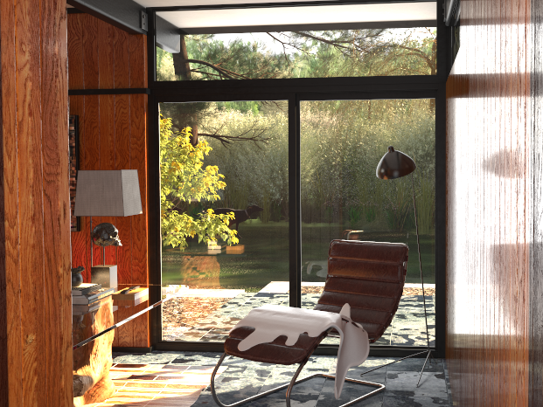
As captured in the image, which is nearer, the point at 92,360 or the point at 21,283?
the point at 21,283

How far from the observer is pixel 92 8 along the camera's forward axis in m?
4.86

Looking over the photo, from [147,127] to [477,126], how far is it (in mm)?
3511

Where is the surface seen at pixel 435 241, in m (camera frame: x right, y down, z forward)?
(1.19, 0.27, 5.55)

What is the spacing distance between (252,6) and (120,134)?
136 centimetres

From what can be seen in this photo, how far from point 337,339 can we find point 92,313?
225 cm

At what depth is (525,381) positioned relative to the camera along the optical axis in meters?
1.57

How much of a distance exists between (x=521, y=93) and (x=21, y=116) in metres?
1.12

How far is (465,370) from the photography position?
339 cm

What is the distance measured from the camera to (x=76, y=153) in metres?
5.83

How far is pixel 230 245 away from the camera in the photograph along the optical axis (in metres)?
5.78

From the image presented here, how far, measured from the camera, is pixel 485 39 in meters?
2.44

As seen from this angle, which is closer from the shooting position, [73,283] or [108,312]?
[108,312]

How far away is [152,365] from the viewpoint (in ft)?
17.9

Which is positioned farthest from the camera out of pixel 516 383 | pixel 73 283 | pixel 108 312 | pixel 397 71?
pixel 397 71

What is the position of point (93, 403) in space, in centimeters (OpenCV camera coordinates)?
(-103, 117, 456)

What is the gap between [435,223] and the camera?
554 cm

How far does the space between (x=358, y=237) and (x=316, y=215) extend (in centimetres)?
35

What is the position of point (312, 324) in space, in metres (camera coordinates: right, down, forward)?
(0.23, 0.66, 4.25)

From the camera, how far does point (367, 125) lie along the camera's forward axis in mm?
5604

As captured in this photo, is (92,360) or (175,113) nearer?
(92,360)

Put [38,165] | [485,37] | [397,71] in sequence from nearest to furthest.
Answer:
1. [38,165]
2. [485,37]
3. [397,71]

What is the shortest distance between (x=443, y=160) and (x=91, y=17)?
110 inches
